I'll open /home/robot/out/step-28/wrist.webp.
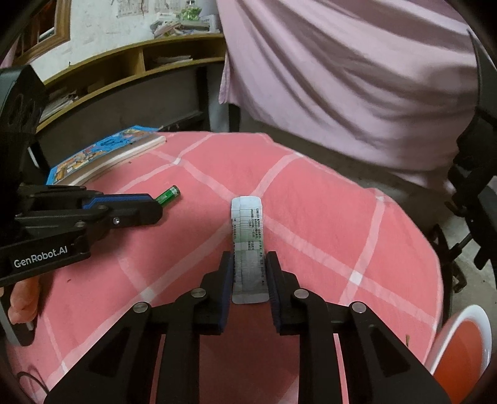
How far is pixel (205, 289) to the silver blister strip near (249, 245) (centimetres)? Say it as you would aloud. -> Five centimetres
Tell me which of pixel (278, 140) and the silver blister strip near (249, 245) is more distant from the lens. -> Pixel (278, 140)
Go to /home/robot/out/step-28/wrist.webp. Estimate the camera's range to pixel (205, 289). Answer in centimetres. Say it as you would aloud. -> Eight centimetres
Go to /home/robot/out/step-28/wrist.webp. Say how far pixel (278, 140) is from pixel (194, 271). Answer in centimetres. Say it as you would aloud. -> One hundred four centimetres
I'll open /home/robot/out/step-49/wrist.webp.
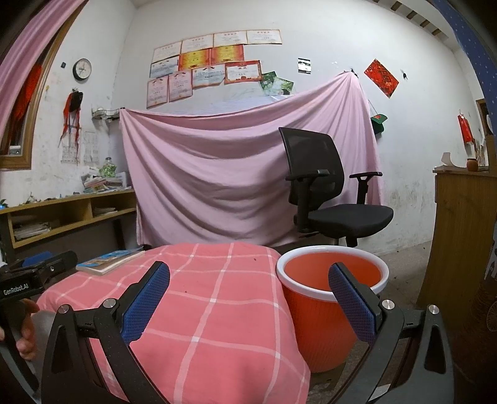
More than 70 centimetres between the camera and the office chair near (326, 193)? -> Yep
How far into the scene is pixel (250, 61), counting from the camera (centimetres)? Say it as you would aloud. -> One hundred seventeen centimetres
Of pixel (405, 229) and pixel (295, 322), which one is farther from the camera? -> Pixel (405, 229)
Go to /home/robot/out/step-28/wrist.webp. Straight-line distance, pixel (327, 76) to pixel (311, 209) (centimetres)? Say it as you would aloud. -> Seventy-five centimetres
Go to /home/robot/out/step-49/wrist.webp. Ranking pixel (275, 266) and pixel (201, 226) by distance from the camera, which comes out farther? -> Pixel (201, 226)
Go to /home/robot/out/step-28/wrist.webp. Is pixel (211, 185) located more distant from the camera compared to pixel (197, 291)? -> Yep
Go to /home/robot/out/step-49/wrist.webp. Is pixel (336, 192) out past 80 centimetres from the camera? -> Yep
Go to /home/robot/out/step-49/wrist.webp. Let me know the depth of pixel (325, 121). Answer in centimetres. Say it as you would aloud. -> One hundred seventeen centimetres
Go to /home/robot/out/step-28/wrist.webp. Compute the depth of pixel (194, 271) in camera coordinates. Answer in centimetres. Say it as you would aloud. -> Twelve centimetres
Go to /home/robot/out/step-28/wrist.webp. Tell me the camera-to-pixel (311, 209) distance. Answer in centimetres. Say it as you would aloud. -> Fifteen centimetres
